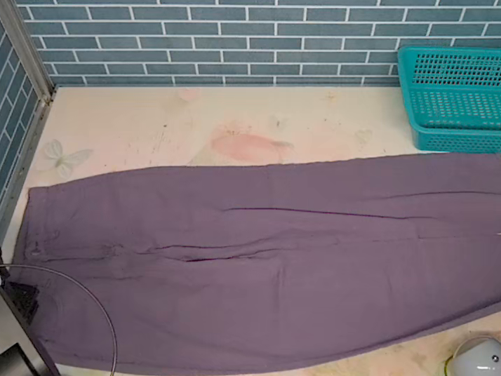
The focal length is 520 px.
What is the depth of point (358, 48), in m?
1.190
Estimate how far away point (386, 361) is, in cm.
84.4
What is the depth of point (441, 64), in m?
1.194
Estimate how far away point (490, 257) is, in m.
0.998
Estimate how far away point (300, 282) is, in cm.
92.1
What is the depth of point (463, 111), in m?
1.195
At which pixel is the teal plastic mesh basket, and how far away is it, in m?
(453, 99), 1.217 m
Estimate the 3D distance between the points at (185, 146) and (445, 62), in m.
0.624
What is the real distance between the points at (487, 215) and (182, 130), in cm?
66.0
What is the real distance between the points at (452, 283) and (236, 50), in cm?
67.0
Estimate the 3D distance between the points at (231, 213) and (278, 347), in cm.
26.4
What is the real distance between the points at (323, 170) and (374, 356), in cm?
38.5
